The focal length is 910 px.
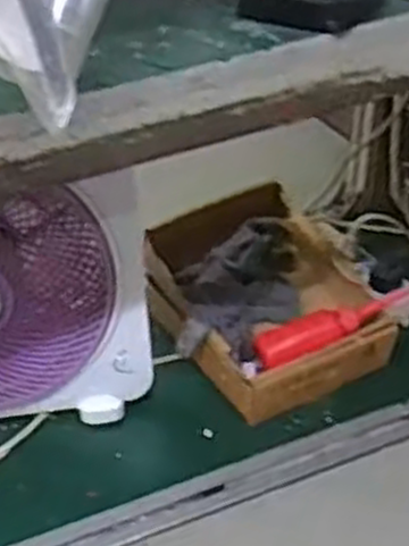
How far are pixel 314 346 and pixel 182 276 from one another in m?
0.16

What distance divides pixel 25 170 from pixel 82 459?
365 millimetres

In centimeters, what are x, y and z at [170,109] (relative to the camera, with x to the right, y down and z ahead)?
(-2.4, -10.9, 63.2)

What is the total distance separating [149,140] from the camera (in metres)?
0.63

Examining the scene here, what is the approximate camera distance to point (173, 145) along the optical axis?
2.108 ft

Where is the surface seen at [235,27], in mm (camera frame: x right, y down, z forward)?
(20, -171, 674)

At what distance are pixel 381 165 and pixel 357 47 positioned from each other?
489 millimetres

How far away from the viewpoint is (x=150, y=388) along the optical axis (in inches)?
36.63

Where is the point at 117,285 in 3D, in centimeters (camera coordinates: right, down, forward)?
(-8.1, 1.2, 84.6)

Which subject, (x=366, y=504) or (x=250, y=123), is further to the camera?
(x=366, y=504)

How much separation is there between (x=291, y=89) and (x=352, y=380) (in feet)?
1.22

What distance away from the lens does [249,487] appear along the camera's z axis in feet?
2.74

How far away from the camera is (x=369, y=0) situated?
675 millimetres

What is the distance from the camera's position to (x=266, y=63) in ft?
2.12

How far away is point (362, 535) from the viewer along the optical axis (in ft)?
2.56

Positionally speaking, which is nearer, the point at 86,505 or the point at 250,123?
the point at 250,123

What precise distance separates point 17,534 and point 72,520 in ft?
0.17

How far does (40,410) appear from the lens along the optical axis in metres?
0.90

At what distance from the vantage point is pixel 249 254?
0.97m

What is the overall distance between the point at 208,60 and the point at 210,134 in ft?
0.16

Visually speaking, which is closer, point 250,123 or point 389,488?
point 250,123
